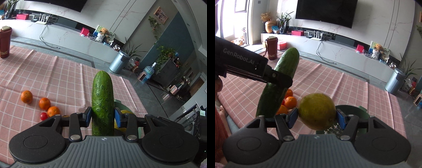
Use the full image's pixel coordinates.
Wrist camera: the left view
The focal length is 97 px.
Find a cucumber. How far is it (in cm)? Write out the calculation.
Position in the image: (102, 98)
Edge pixels: (91, 103), (114, 103)
Apparent span = 114 - 91 = 23 px
Physical span ≈ 3.3 cm
Distance = focal length × physical span / apparent span = 97 × 3.3 / 23 = 13.9 cm
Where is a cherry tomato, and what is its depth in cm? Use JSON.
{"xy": [43, 116], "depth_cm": 24.7}
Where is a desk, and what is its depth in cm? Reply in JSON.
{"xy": [54, 72], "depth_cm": 43.3}
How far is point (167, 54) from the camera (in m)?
2.22
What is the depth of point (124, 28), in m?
1.75
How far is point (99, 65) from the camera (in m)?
1.70
